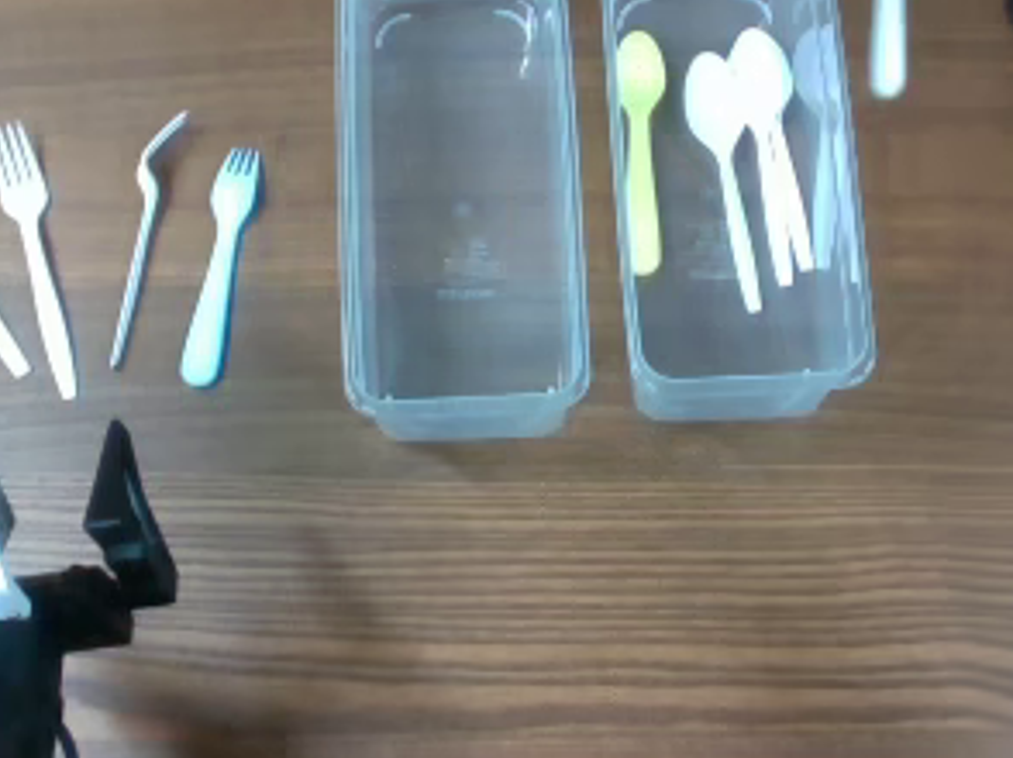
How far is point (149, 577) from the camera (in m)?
0.72
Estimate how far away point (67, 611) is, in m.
0.70
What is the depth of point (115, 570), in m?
0.71
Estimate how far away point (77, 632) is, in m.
0.72
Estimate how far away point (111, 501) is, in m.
0.70
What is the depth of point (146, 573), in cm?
71.8
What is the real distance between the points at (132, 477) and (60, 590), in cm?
8.5
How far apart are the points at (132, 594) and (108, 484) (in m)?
0.06
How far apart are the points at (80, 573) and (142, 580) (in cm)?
4.4
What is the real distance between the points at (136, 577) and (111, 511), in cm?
3.9
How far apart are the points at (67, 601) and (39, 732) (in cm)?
5.7
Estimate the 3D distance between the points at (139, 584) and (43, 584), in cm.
5.4
